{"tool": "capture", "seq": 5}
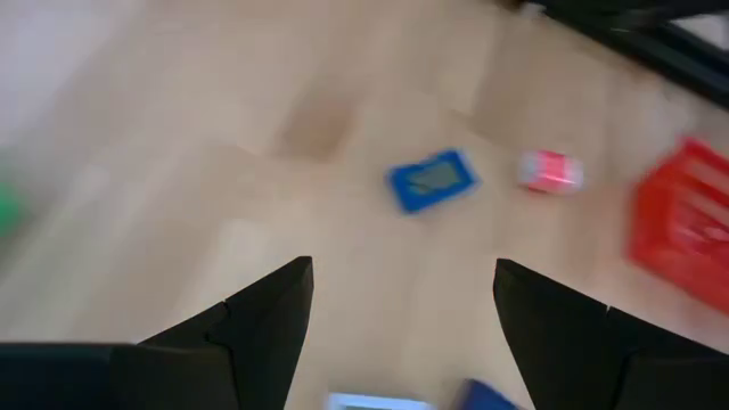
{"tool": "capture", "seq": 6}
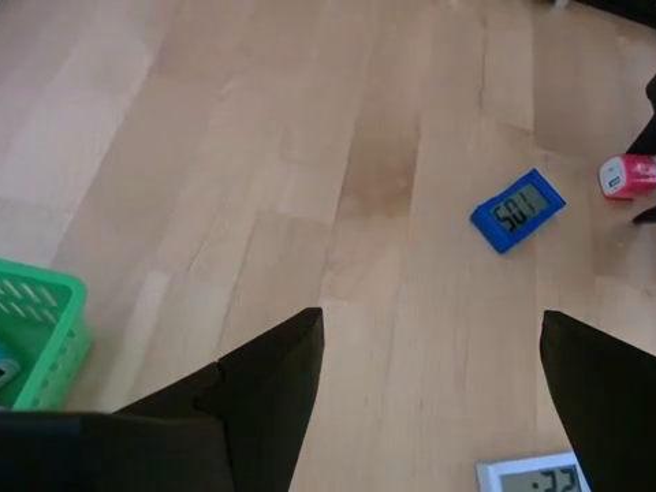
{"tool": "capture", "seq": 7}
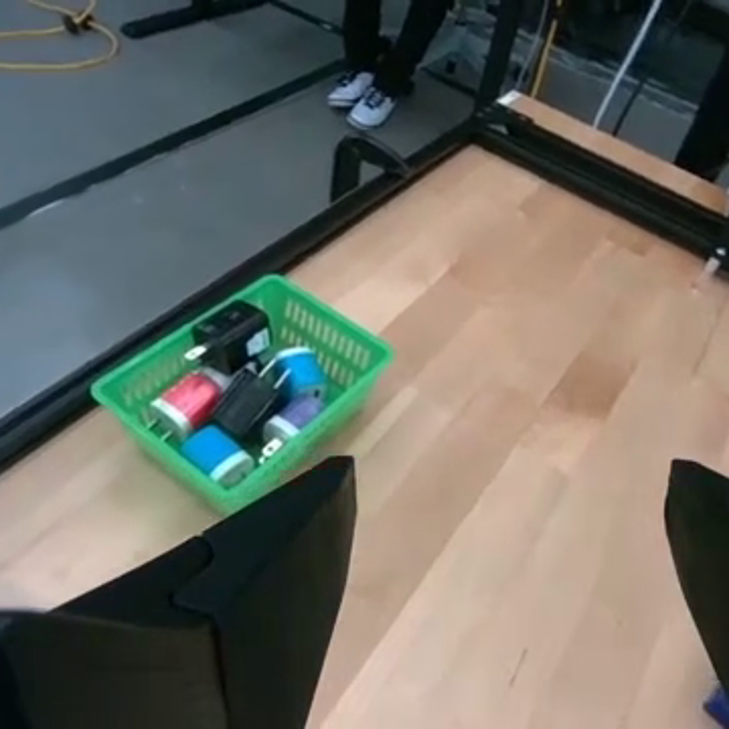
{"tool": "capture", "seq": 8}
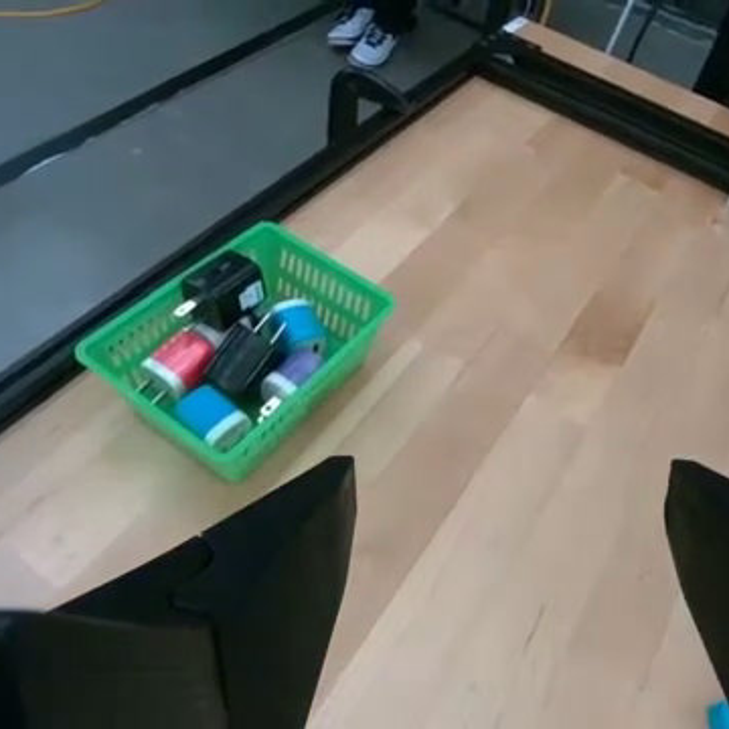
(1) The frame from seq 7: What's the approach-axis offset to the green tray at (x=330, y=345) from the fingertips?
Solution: 34.7 cm
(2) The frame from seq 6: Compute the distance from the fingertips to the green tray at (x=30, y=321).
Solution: 21.0 cm
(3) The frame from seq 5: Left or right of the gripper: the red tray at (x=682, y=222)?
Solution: right
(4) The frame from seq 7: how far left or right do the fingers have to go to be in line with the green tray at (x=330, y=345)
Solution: 9.4 cm to the left
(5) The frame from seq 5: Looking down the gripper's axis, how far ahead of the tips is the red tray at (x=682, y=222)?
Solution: 17.6 cm
